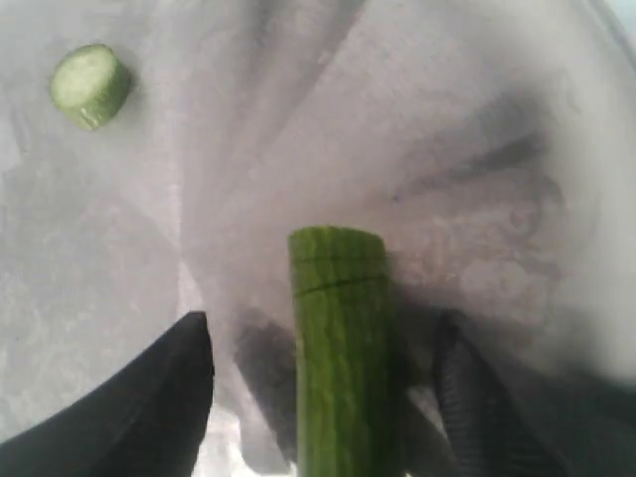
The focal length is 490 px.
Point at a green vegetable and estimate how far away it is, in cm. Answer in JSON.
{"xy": [343, 305], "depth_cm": 10.7}
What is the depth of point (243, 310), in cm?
14.2
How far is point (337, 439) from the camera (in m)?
0.101
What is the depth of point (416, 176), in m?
0.138
